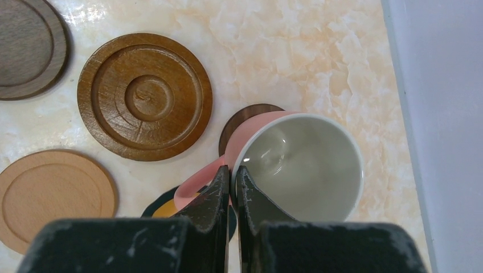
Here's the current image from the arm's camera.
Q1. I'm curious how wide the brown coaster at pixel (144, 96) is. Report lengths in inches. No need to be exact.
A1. 4 in.

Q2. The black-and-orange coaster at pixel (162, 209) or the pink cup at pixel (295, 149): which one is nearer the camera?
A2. The pink cup.

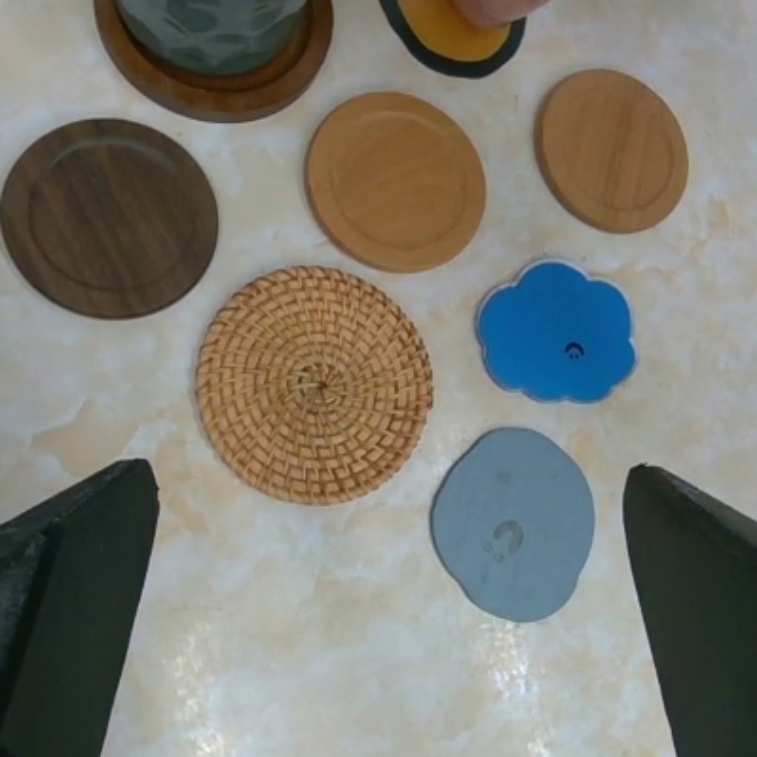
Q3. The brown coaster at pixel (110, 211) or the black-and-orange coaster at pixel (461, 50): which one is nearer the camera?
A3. The brown coaster.

